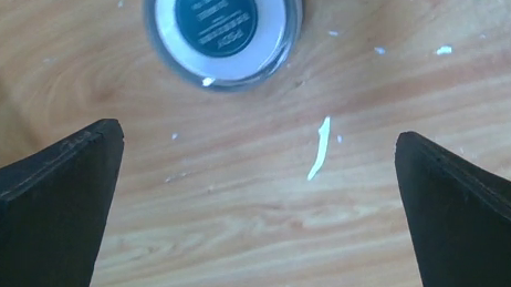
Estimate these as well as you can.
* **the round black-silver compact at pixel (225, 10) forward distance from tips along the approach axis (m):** 0.059
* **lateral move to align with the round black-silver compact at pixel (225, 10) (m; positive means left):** 0.014
